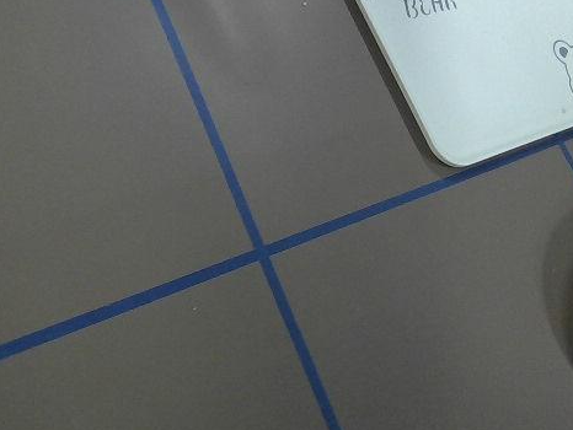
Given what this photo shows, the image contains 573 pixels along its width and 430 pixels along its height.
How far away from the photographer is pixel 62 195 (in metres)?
0.43

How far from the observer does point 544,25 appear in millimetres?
706

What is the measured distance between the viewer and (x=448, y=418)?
50.2cm

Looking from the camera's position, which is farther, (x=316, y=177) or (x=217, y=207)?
(x=316, y=177)

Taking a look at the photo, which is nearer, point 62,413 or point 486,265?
point 62,413

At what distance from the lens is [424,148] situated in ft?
1.89

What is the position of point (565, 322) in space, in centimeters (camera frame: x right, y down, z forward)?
(27.8, 10.7, 58.2)

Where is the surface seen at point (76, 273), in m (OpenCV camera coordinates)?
(-0.153, 0.043, 0.417)

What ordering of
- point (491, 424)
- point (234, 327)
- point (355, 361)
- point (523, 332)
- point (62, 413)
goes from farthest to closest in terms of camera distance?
point (523, 332), point (491, 424), point (355, 361), point (234, 327), point (62, 413)

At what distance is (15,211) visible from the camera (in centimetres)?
41.2

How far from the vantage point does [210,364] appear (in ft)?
1.43

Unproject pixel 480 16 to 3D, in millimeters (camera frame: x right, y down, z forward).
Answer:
(226, -232, 667)

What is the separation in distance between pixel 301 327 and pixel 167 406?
0.12 meters

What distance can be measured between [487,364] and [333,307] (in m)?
0.16

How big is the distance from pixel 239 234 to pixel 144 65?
0.17m

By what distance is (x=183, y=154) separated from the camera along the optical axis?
18.72 inches

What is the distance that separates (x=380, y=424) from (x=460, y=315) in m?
0.13

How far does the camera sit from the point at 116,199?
17.43 inches

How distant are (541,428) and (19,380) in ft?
1.47

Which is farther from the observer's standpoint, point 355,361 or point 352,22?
point 352,22

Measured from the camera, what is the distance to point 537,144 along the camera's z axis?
0.64 m

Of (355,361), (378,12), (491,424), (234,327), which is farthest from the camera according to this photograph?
(378,12)

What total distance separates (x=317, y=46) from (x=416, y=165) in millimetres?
153
